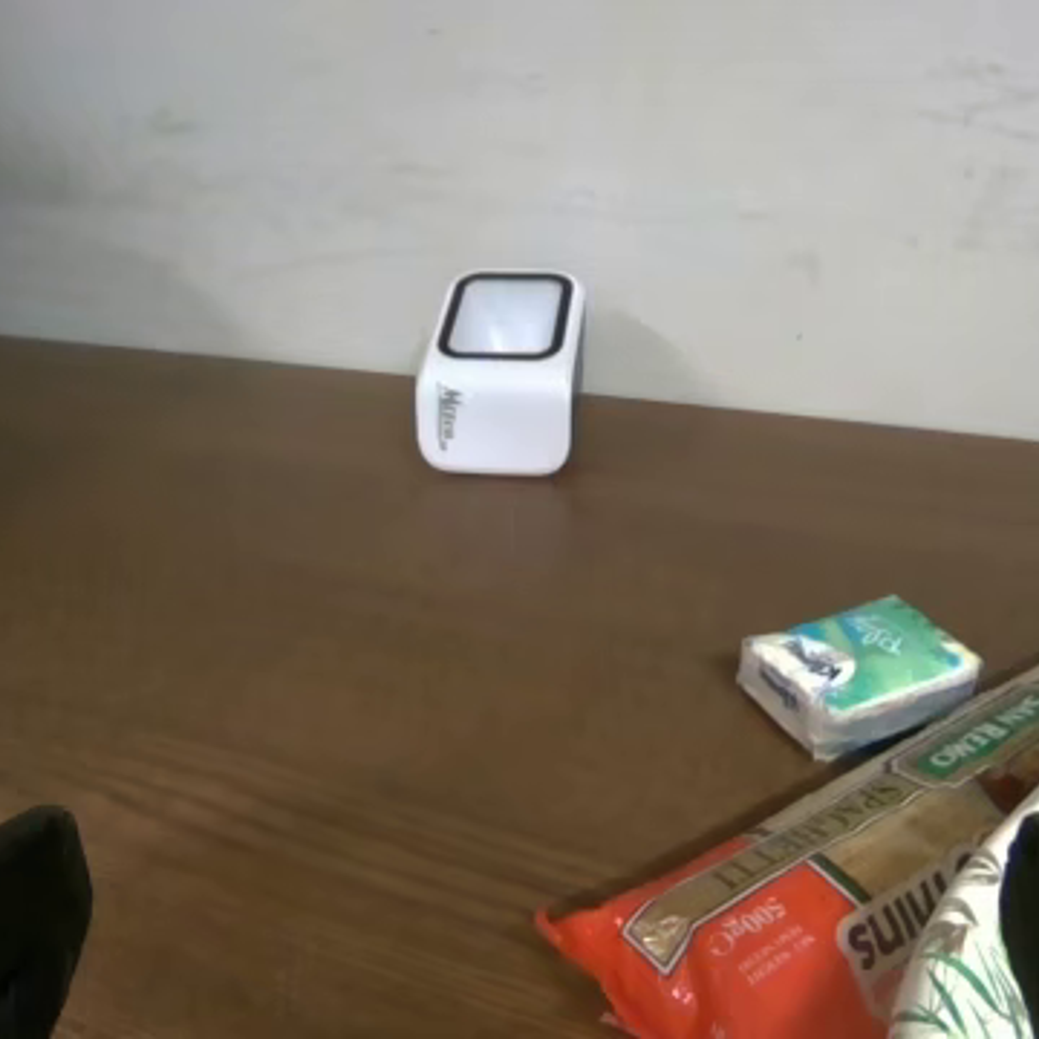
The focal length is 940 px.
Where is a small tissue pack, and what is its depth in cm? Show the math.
Position in the image: (867, 673)
Opposite edges: (762, 706), (964, 646)
Size in the image = sqrt((964 - 762)^2 + (706 - 646)^2) = 211 px
True size: about 8.0 cm
Distance = focal length * true size / size in the image = 940 * 8.0 / 211 = 35.6 cm
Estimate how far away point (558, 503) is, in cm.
52.1
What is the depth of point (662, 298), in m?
0.615
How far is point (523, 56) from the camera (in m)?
0.573
